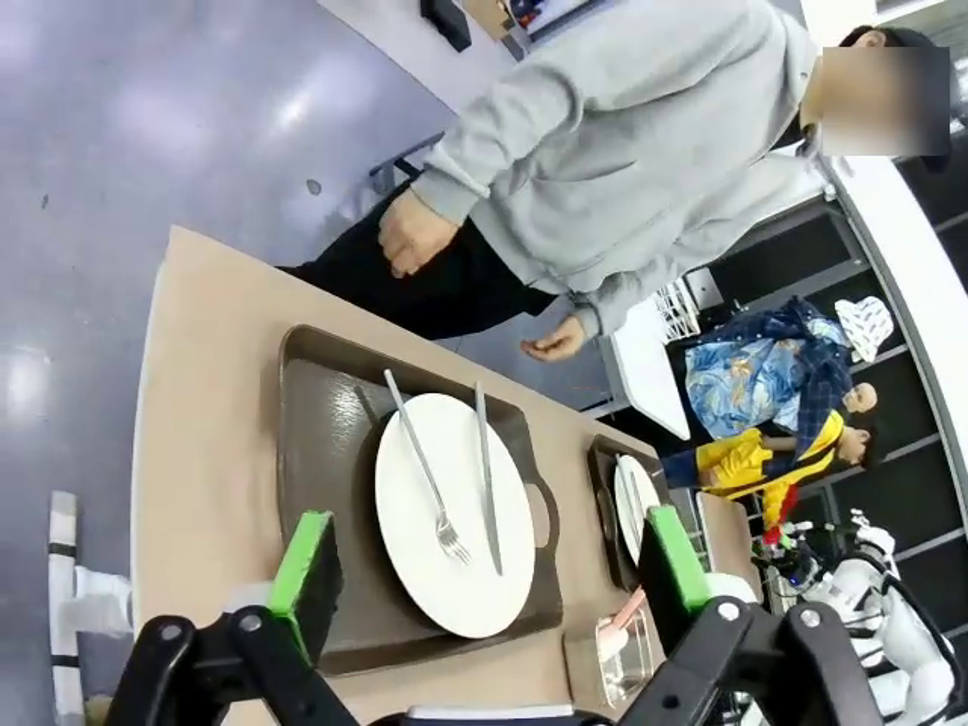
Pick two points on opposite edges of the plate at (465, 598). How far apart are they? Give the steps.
True size ≈ 25.6 cm
Edge pixels: (424, 394), (484, 636)
Size in pixels = √((484 − 424)² + (636 − 394)²) = 249 px
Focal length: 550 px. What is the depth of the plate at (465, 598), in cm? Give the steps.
Depth = focal length × true size / size in pixels = 550 × 25.6 / 249 = 56.5 cm
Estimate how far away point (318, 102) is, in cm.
211.0
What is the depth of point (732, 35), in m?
0.55
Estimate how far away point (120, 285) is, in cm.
115.2
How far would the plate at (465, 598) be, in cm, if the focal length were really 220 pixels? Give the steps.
Depth = focal length × true size / size in pixels = 220 × 25.6 / 249 = 22.6 cm
